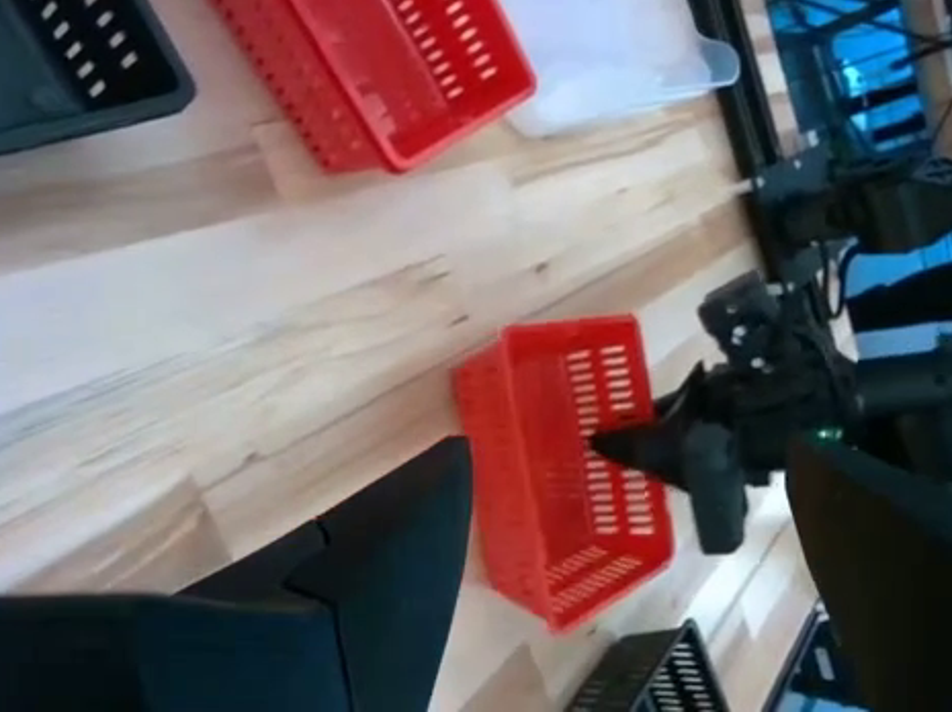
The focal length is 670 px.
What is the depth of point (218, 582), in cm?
6.2
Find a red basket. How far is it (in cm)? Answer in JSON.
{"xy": [574, 524], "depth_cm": 41.5}
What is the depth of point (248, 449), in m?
0.28
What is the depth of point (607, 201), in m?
0.49
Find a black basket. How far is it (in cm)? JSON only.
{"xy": [46, 66], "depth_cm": 23.8}
